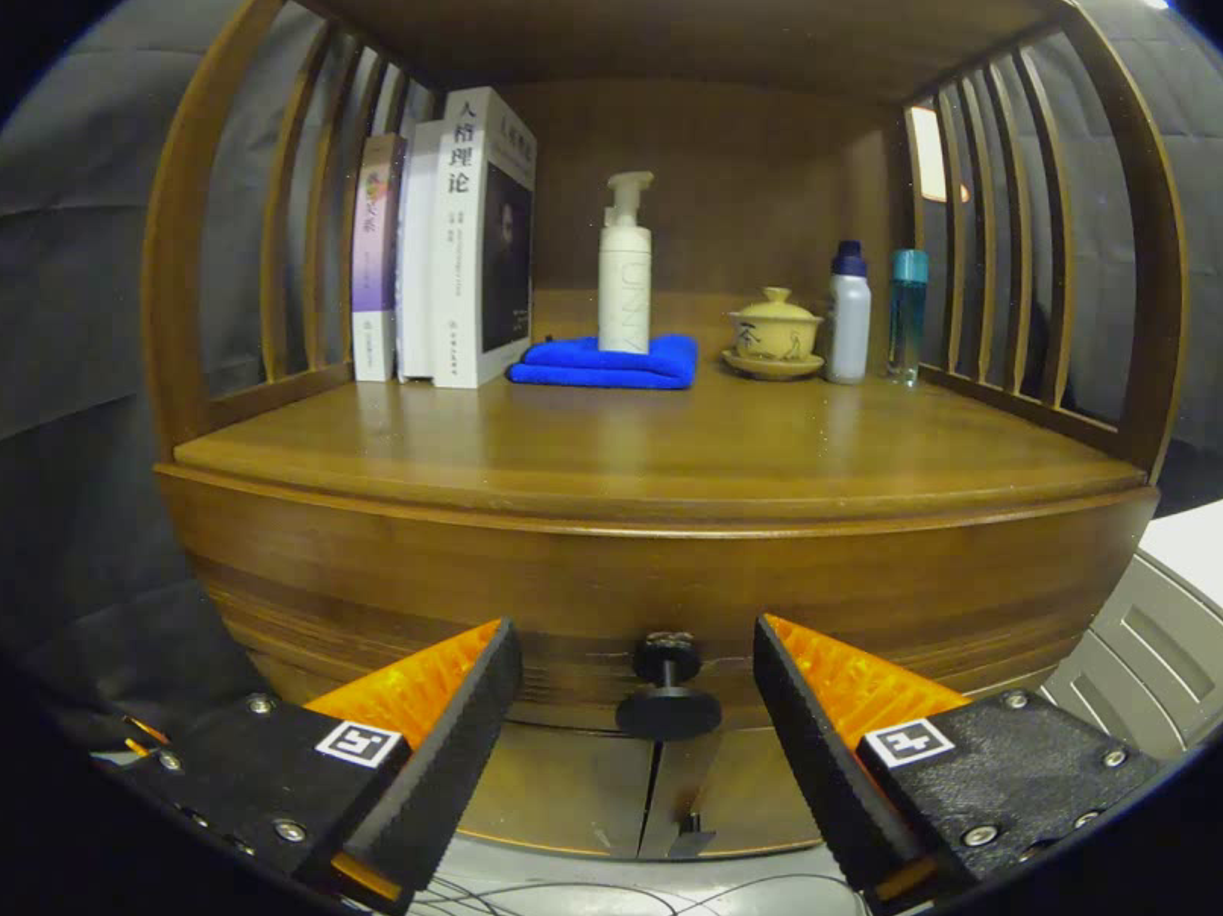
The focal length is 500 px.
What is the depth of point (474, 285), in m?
0.33
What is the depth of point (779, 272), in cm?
48.3
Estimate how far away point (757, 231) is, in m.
0.47
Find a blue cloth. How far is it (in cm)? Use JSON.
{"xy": [565, 361], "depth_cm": 36.4}
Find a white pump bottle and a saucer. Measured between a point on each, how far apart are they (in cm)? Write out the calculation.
White pump bottle: at (625, 240), depth: about 37.7 cm
Saucer: at (774, 369), depth: about 38.4 cm
Gap across the image: about 16.8 cm
Depth gap = 38.4 - 37.7 = 0.7 cm
Distance = sqrt(gap across the image^2 + depth gap^2) = sqrt(16.8^2 + 0.7^2) = 16.8 cm
